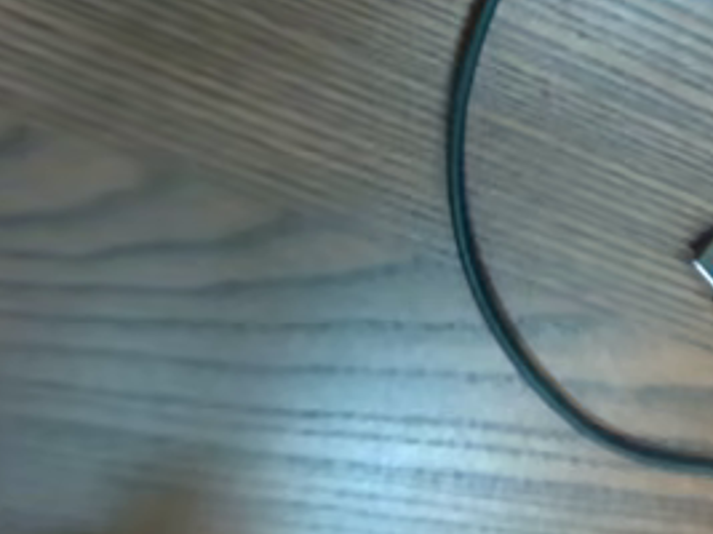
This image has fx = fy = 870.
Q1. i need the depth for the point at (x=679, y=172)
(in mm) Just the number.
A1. 204

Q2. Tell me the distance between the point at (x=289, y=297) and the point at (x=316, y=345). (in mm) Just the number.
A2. 15

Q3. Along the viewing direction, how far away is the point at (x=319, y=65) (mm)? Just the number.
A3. 203

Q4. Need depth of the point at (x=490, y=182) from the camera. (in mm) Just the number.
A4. 210

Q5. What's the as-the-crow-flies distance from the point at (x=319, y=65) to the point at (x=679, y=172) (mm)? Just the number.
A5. 89

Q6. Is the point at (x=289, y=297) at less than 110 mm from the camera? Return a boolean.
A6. false

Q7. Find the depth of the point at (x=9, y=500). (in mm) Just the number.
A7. 257

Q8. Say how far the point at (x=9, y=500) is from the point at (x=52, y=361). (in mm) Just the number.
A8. 46

